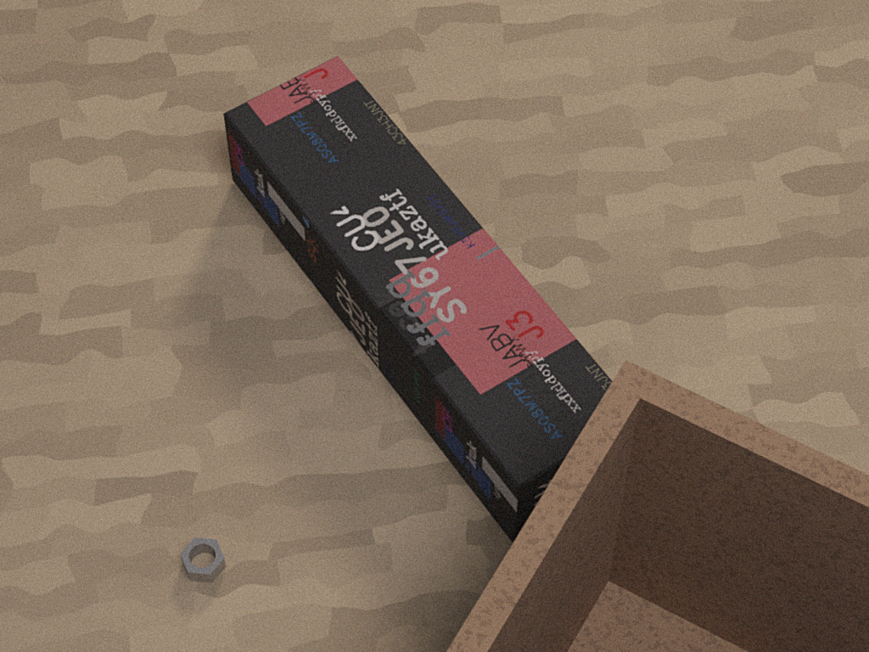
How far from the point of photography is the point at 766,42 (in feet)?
2.57

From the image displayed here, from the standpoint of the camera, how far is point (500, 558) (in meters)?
0.66

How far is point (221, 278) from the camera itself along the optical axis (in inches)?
28.44

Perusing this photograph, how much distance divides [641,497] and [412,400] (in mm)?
113

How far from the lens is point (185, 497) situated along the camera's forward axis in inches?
26.51

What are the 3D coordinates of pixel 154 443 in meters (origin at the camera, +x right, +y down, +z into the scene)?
(-0.096, 0.041, 0.685)

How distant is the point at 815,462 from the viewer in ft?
1.78

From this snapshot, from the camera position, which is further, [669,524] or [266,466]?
[266,466]

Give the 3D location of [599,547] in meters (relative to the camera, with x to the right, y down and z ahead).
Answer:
(0.050, 0.067, 0.606)

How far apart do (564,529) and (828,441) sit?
0.18 m

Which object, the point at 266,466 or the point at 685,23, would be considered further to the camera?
the point at 685,23

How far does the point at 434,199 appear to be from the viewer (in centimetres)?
69.1

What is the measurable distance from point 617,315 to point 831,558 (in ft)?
0.56

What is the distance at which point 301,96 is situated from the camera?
2.349ft

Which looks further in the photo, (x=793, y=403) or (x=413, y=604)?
(x=793, y=403)

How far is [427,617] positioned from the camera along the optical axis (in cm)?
64.9

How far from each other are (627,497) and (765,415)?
107 mm
